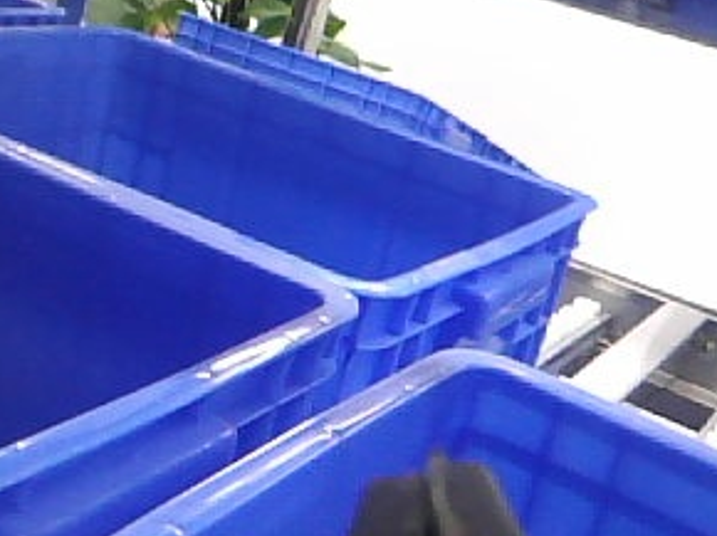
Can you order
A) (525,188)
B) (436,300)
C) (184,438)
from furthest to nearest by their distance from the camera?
1. (525,188)
2. (436,300)
3. (184,438)

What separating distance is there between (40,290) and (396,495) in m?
0.518

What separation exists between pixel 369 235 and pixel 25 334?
314mm

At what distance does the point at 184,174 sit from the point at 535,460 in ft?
1.678

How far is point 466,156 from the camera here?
827 mm

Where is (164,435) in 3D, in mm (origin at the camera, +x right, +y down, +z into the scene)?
(-65, 56, 414)

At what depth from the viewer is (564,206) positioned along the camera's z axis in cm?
79.4

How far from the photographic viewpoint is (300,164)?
34.94 inches

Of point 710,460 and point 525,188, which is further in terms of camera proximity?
point 525,188

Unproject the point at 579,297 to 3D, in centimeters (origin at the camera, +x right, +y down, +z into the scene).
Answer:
(21.3, 2.9, 116.7)

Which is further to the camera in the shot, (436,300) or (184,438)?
(436,300)

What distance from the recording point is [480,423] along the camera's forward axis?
1.635ft

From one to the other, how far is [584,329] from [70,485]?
78.6 centimetres

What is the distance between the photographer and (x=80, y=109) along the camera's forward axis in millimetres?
954

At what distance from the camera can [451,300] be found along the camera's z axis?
0.623 metres

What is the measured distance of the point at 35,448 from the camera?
1.191 ft

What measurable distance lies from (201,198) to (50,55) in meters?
0.153

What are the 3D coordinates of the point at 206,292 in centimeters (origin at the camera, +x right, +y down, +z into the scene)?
(-6.9, 1.1, 55.5)

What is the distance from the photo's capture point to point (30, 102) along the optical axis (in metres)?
0.912

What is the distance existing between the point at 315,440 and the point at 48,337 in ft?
0.794

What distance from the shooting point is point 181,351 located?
56.8 centimetres

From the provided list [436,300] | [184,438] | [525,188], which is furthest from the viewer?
[525,188]

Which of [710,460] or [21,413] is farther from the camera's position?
[21,413]
